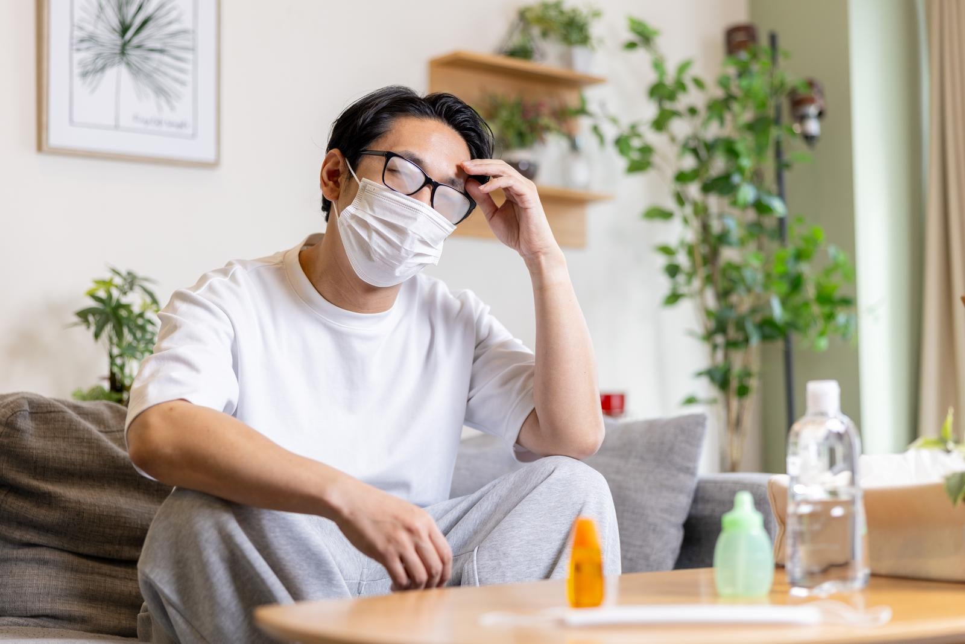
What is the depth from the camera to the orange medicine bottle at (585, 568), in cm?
96.5
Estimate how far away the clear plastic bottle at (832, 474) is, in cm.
109.0
